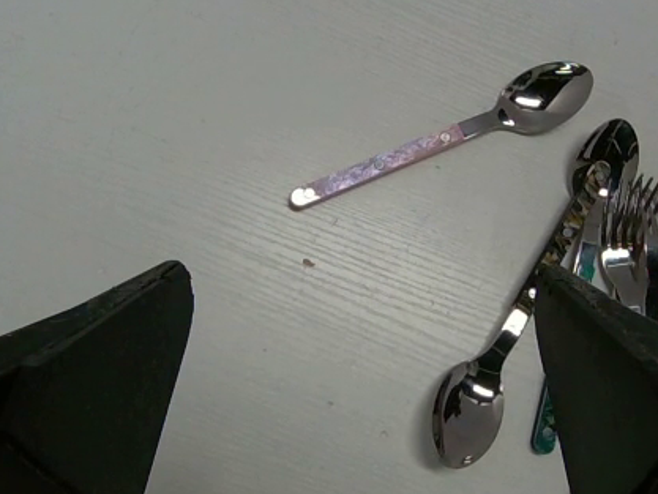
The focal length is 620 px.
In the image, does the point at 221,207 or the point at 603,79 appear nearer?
the point at 221,207

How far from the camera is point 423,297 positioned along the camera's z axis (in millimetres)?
366

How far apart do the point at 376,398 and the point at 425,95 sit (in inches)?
7.48

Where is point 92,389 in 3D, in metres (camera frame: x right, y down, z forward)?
(-0.038, 0.023, 0.105)

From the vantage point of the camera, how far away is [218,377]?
345 mm

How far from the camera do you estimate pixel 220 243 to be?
1.179ft

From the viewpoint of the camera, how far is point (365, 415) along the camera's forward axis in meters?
0.35

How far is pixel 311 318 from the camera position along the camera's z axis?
35.7 centimetres

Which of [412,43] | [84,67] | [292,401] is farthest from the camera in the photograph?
[412,43]

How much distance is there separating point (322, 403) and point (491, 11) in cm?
28.0

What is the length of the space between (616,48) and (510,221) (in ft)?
0.52

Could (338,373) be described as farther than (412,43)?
No

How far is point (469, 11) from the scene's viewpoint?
40.8 cm

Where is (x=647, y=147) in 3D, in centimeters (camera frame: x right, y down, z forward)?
(21.9, -6.8, 40.3)

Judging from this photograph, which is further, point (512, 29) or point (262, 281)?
point (512, 29)

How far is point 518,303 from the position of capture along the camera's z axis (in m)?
0.37

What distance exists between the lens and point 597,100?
1.334 feet

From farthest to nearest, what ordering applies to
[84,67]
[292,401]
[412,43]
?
[412,43]
[84,67]
[292,401]

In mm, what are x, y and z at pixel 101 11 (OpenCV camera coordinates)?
(-138, -143, 379)

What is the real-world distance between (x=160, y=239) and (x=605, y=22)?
1.107ft

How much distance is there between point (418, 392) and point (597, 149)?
0.19m

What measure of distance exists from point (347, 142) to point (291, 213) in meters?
0.06

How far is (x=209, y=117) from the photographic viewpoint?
14.70 inches
